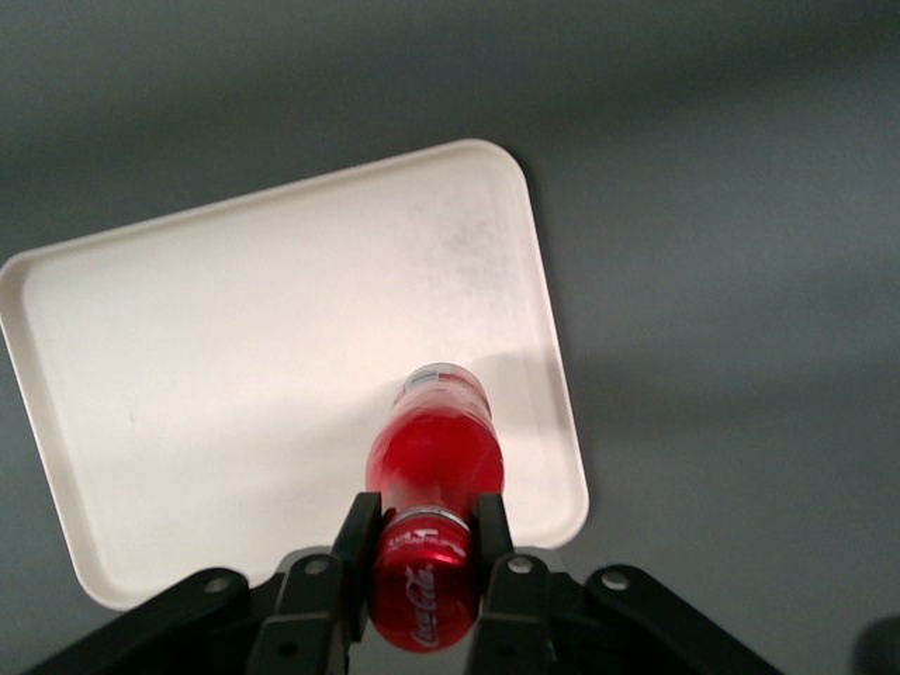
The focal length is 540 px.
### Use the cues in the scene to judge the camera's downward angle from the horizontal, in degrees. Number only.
81

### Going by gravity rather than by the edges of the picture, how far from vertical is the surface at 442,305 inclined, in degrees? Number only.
89

